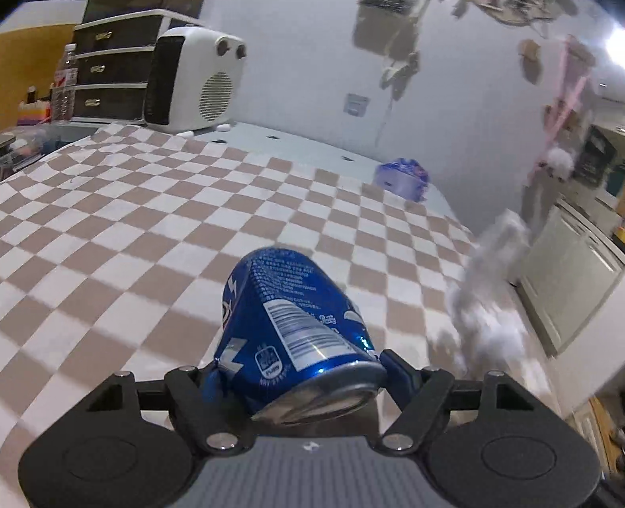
What's the depth to the brown-and-white checkered cloth at (151, 241), in inches? Leave out the unit.
9.4
What's the camera's distance to pixel (506, 139), in inches? Leave out the unit.
25.2
how far away is pixel (343, 286) from the camera in this shot
I need it in inches. Leave out the unit.
10.2
How far away from the viewer does the crushed can at (295, 313) sit, in inches? Leave out the unit.
4.7
the depth at pixel (346, 328), in inches? Leave out the unit.
4.7
